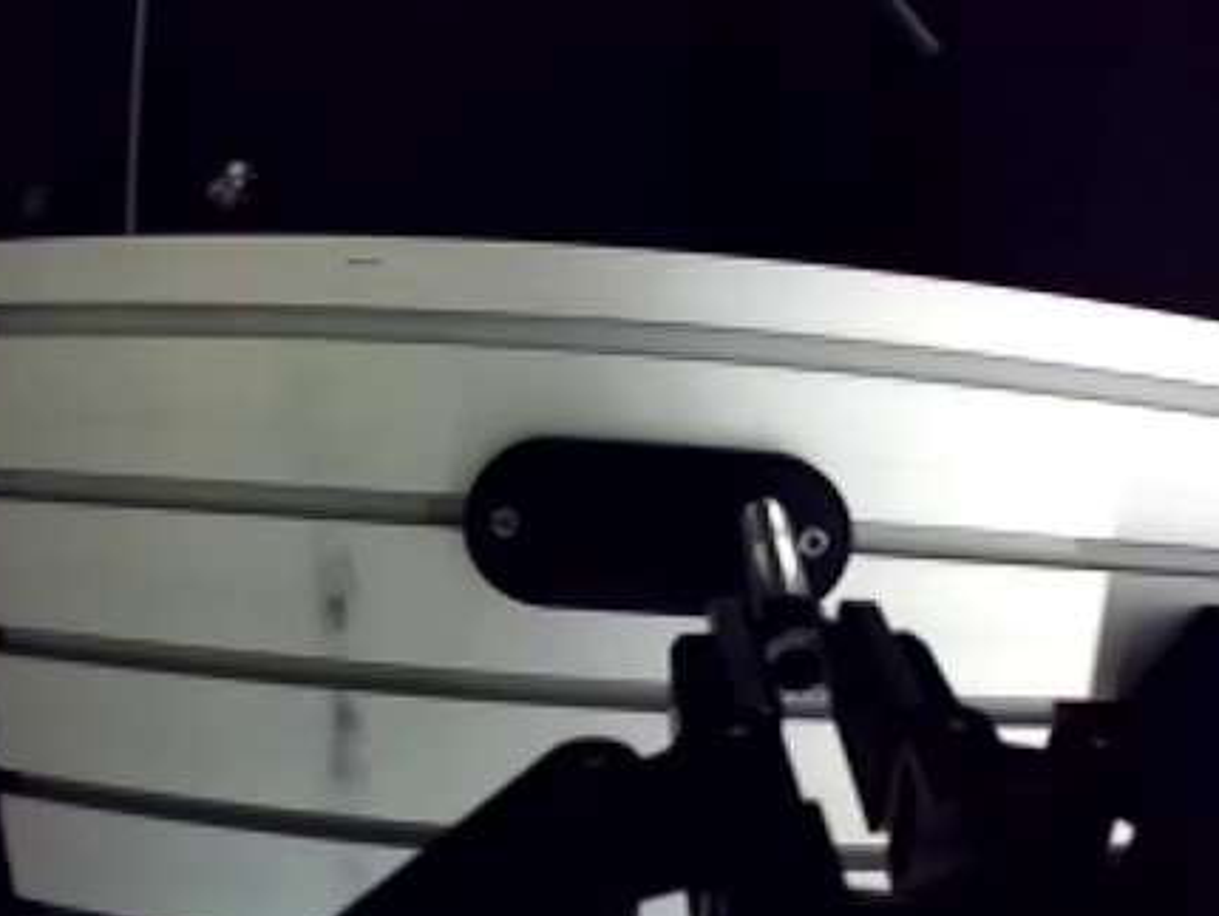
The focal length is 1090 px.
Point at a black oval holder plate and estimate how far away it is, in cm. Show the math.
Pixel: (599, 517)
Endpoints: (466, 516), (848, 542)
Size in the image = sqrt((848 - 466)**2 + (542 - 516)**2) = 383 px
Real size ~ 10.3 cm
Depth = focal length * real size / size in the image = 1090 * 10.3 / 383 = 29.3 cm
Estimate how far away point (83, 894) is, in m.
0.325
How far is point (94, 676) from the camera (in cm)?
30.8
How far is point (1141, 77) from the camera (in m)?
0.272
